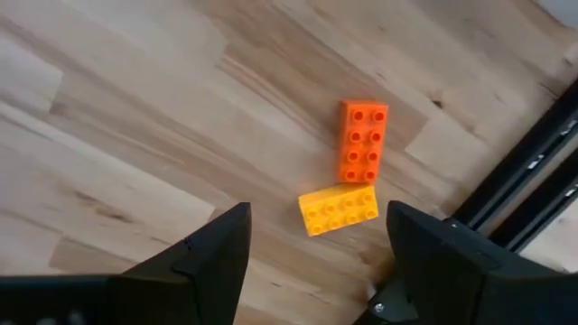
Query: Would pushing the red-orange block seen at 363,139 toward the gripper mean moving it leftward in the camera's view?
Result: Yes.
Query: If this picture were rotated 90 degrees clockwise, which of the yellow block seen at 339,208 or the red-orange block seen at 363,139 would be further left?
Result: The yellow block.
